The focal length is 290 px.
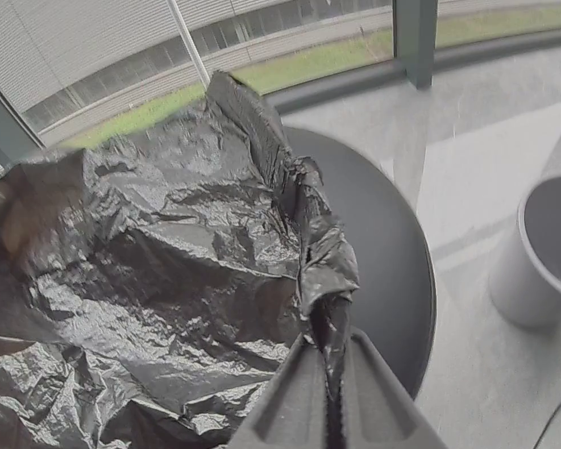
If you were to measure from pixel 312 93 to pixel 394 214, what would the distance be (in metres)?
0.890

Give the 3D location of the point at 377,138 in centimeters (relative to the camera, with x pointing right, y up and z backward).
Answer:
(28.8, 25.5, -82.3)

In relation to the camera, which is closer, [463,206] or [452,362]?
[452,362]

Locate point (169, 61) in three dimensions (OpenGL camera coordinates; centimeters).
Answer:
(-38.0, 51.0, -84.8)

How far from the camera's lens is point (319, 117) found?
944 mm

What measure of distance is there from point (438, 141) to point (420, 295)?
2.476 feet

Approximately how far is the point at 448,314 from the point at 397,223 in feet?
1.556

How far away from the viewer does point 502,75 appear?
81.0cm

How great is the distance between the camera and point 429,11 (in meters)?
0.657

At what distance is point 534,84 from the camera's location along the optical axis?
741 millimetres

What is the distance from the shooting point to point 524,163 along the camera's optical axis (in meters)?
0.625

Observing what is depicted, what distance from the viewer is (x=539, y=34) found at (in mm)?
812

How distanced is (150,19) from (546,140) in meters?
1.253

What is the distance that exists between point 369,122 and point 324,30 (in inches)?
13.93

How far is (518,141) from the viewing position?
0.663 m

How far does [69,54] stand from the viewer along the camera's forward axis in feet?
2.443

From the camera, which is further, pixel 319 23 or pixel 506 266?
pixel 319 23

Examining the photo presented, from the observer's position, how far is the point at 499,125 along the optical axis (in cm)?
70.8

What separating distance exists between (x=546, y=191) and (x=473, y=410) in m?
0.416

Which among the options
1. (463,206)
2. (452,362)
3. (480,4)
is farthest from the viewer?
(480,4)

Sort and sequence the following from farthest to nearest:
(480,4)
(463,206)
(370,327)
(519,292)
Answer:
(480,4), (463,206), (519,292), (370,327)

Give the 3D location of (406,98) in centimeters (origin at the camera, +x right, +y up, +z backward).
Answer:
(42.5, 42.7, -88.1)
